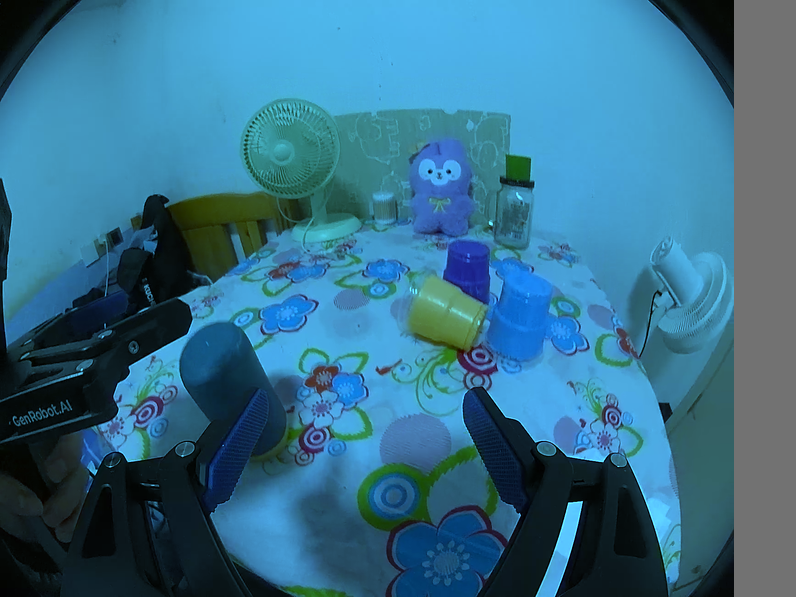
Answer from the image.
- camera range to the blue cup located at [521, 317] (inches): 9.5
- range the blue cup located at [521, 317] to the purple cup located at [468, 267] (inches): 3.9
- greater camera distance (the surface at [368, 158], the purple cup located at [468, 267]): surface at [368, 158]
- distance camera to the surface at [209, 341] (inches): 6.8
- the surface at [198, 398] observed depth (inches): 6.2
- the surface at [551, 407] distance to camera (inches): 8.5
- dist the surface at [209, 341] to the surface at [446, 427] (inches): 7.8
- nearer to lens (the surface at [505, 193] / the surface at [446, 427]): surface at [446, 427]
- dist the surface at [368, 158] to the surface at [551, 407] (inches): 25.7
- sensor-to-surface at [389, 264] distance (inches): 19.0
